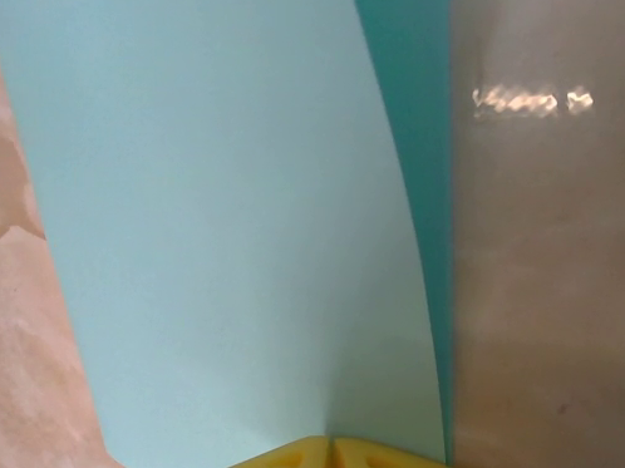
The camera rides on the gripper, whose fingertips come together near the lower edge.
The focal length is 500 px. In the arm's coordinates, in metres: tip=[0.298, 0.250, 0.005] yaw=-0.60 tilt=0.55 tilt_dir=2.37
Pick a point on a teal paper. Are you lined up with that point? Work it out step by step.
Teal paper: at (205, 132)
Going straight down, the gripper lands at: (338, 458)
Gap right in the picture ≈ -0.023 m
Gap up in the picture ≈ 0.060 m
Picture right, in the arm's axes = (cos(yaw), sin(yaw)) = (cos(-0.60), sin(-0.60)) = (0.825, -0.565)
Picture up, in the arm's axes = (-sin(yaw), cos(yaw)) = (0.565, 0.825)
Move = gap right × picture right + gap up × picture up = -0.023 × (0.825, -0.565) + 0.060 × (0.565, 0.825) = (0.015, 0.062) m
Target = tip + move = (0.298, 0.250) + (0.015, 0.062) = (0.313, 0.312) m
Length of the move = √(0.015² + 0.062²) = 0.064 m
Lined up (within 0.02 m)? 0.064 ≥ 0.02, so no
